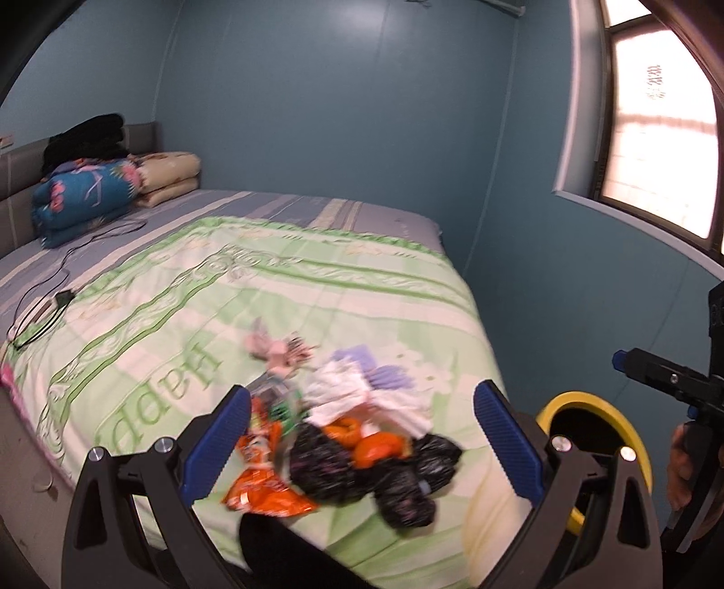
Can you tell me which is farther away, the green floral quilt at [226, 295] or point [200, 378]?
green floral quilt at [226, 295]

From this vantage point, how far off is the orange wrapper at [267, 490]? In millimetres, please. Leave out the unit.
199

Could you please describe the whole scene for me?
This is a bedroom with blue walls, where a bed is covered with a green and white patterned cover and has folded bedding near the headboard. A pile of crumpled bags and wrappers in several colours lies on the bed in front of the open gripper. On the right, there is a bright window, a bin with a yellow rim, and a hand holding another gripper.

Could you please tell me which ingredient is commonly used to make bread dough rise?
Yeast.

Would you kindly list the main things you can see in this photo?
I can see a bed with a patterned cover, folded bedding, a black cable, a pile of crumpled plastic bags and wrappers, a yellow-rimmed bin, a window and parts of grippers.

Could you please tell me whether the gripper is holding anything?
No, the gripper's jaws are open and do not appear to be holding anything.

